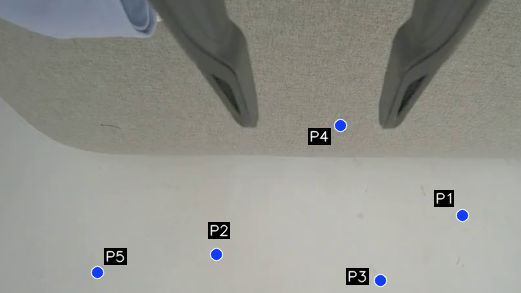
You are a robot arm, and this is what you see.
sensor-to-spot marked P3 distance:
46.3 cm
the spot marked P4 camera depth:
35.5 cm
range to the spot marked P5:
49.4 cm
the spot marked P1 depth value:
51.7 cm
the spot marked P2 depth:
50.1 cm
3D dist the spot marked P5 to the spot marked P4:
40.8 cm
